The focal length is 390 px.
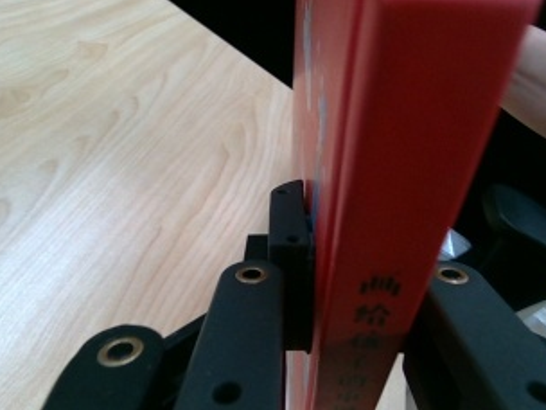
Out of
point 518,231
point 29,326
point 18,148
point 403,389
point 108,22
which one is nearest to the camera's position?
point 29,326

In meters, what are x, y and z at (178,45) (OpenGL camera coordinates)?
(-0.115, 0.196, -0.485)

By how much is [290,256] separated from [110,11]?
47.6cm

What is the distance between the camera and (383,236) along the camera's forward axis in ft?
0.18

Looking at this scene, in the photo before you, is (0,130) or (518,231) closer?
(0,130)

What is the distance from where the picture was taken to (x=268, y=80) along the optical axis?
549mm

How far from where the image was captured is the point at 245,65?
54.0 centimetres

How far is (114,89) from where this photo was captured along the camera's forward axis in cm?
38.3

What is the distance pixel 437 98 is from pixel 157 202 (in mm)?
310

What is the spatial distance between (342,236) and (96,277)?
25.2 centimetres

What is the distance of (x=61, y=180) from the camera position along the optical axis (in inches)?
11.71

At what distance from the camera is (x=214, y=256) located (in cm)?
32.7

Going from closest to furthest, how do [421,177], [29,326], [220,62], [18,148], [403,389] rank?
[421,177] < [29,326] < [18,148] < [403,389] < [220,62]

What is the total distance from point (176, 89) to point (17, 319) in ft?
0.93

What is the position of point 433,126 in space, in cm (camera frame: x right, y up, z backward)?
(1.9, 0.9, -4.5)

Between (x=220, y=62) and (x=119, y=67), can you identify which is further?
(x=220, y=62)

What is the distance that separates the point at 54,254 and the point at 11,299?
0.04 metres

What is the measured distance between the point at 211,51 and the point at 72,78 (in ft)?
0.67

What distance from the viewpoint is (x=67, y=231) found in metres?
0.28

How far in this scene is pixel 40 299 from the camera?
0.795 ft

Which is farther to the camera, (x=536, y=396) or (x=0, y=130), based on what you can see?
(x=0, y=130)

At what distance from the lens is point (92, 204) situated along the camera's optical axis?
0.30 meters

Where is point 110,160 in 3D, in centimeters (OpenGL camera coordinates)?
(-13.5, 3.7, -33.1)
